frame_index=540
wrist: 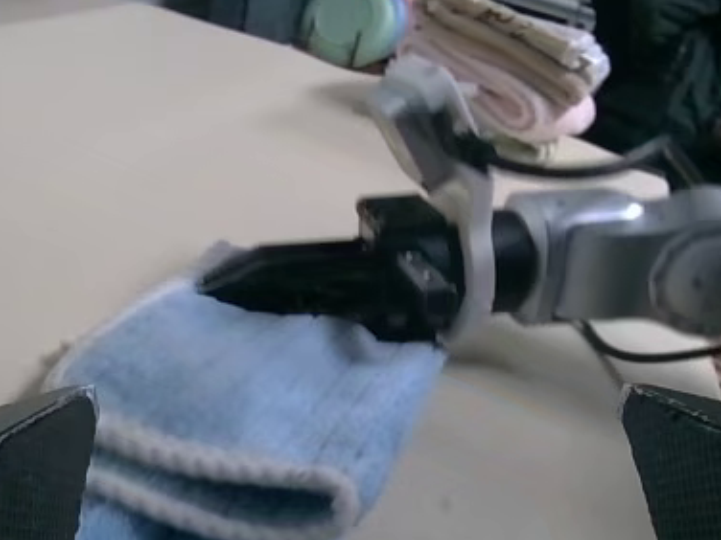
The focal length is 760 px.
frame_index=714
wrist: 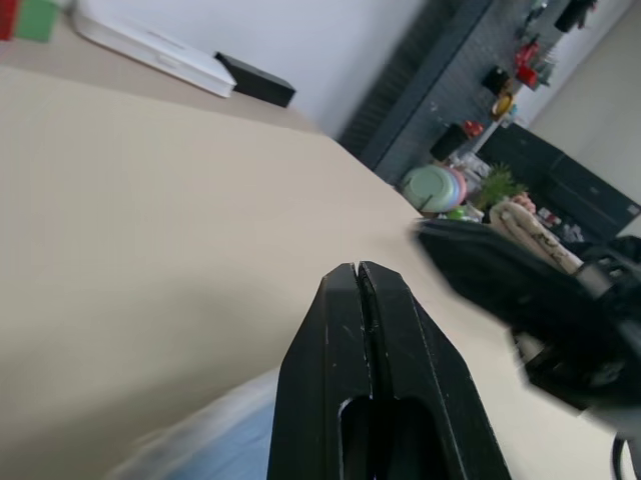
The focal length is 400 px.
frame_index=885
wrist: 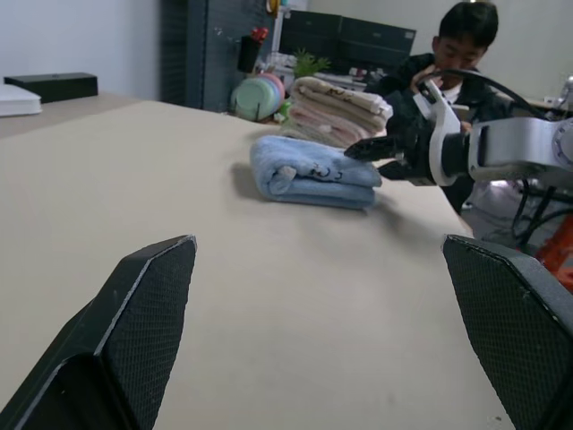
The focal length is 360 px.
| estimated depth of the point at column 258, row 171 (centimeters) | 40 |
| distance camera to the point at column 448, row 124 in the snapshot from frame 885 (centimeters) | 36 |
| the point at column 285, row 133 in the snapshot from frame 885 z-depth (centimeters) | 61 |
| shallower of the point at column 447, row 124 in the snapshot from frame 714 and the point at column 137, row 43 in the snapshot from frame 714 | point at column 137, row 43 in the snapshot from frame 714 |
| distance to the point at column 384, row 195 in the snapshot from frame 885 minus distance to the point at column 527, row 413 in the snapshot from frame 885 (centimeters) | 41 |
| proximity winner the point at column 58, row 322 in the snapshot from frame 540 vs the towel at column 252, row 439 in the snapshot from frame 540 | towel at column 252, row 439 in the snapshot from frame 540 |
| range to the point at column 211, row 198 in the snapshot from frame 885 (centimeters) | 38 |
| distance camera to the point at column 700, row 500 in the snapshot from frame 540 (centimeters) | 8 |
